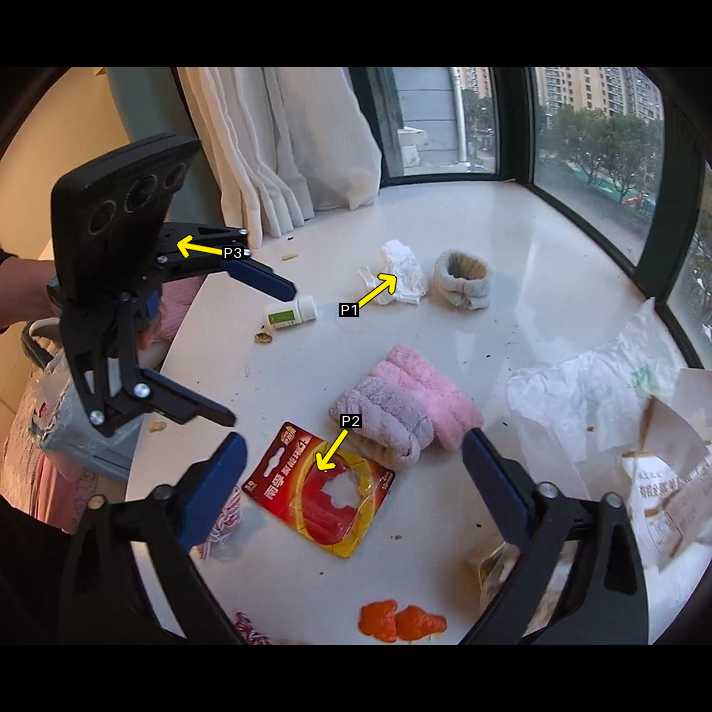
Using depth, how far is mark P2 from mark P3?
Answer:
20.2 cm
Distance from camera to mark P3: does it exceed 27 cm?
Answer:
No
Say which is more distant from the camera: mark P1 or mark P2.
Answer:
Mark P1
